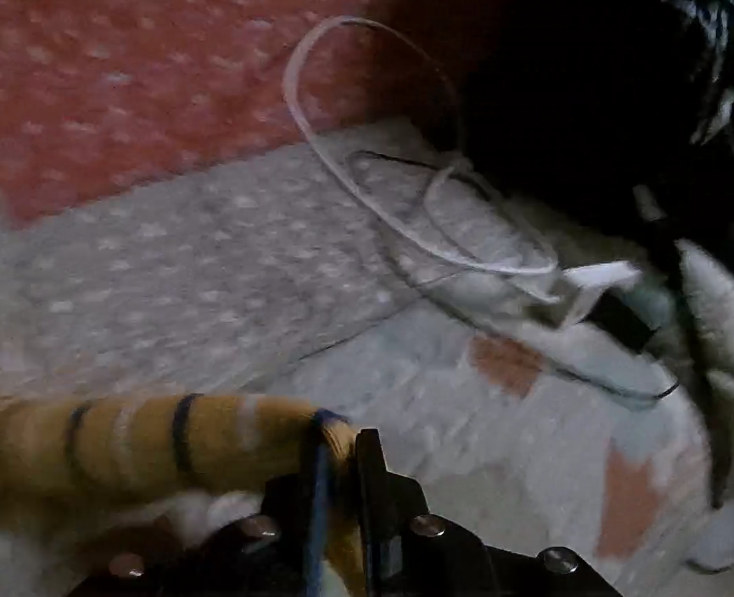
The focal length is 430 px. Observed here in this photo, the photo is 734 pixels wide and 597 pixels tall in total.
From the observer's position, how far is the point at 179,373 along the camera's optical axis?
0.206 metres

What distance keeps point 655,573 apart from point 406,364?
219mm

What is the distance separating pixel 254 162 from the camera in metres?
0.377

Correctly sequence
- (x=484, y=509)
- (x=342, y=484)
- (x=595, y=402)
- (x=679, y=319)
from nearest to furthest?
(x=342, y=484)
(x=484, y=509)
(x=595, y=402)
(x=679, y=319)

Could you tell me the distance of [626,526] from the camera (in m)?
0.202

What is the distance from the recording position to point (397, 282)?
301 millimetres

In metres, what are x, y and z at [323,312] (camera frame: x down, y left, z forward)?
(0.009, 0.027, 0.264)

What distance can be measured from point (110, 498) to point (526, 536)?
0.635 feet

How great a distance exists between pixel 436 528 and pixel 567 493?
18.1 cm

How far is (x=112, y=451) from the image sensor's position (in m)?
0.111

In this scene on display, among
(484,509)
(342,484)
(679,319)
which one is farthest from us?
(679,319)

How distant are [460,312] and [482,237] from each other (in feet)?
0.336

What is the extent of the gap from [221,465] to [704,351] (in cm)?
42.7

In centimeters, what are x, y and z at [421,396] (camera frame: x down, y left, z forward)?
(5.5, -3.1, 23.9)

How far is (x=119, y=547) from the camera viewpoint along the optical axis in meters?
0.144

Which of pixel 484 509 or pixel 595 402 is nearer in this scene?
pixel 484 509

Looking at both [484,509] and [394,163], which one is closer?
[484,509]

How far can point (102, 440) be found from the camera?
111 millimetres

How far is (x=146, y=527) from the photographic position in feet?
0.515

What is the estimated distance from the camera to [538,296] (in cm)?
29.7

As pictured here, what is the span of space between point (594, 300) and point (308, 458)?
0.298 m

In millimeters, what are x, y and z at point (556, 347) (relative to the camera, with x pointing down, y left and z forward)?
(34, -140, 292)

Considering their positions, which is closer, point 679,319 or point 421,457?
point 421,457
